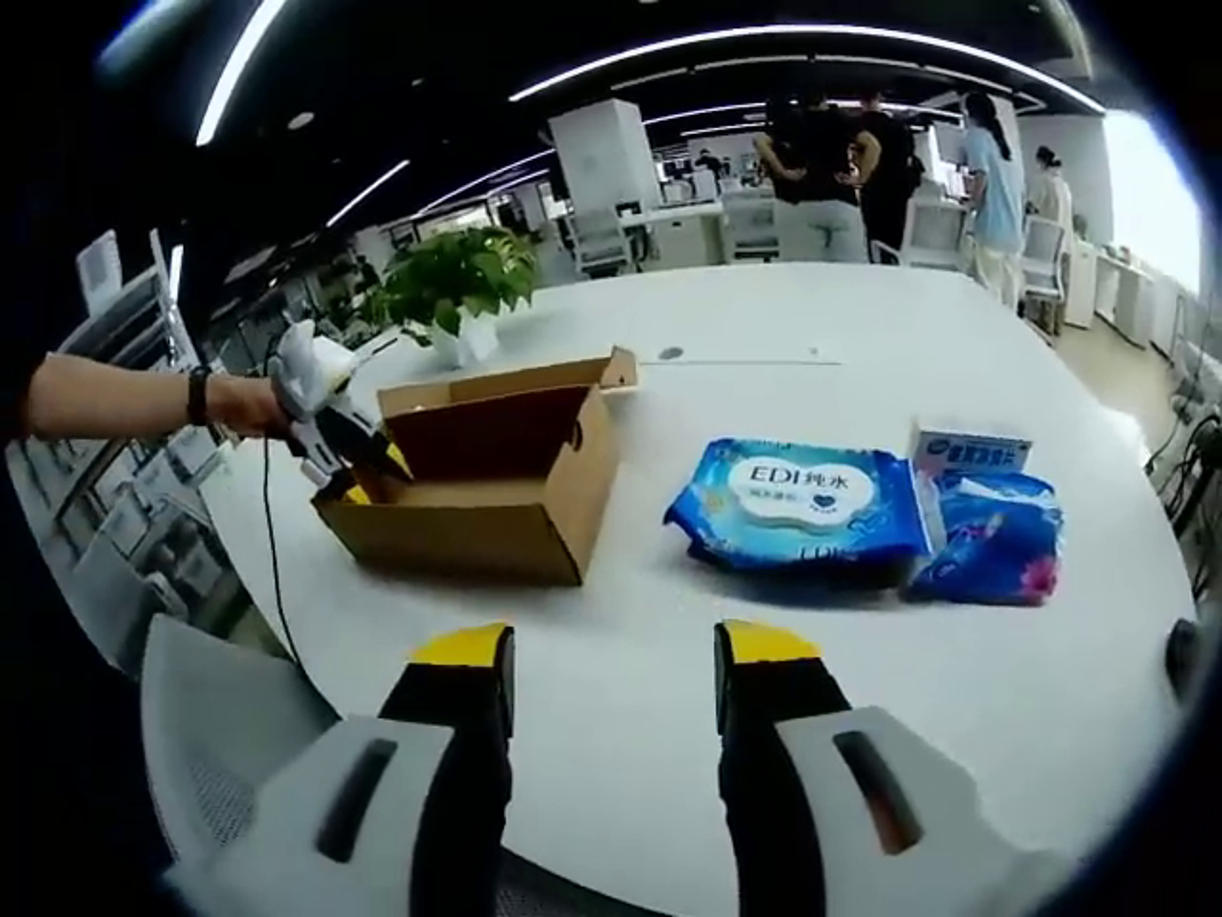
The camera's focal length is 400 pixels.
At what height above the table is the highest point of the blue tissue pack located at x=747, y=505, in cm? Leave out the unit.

4.7

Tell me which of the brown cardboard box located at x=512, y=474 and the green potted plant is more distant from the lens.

green potted plant

